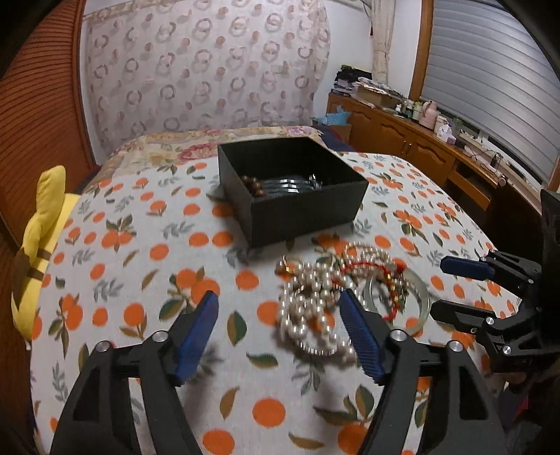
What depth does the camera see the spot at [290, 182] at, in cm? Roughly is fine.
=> Approximately 29 cm.
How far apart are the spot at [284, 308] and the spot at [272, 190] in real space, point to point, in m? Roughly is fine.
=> My estimate is 0.16 m.
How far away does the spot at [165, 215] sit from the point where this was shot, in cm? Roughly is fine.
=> Around 22 cm.
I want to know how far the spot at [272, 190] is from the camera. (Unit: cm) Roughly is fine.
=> It's roughly 27 cm from the lens.
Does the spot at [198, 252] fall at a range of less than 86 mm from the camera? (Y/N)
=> N
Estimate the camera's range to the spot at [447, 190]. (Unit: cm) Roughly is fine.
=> Its depth is about 110 cm.
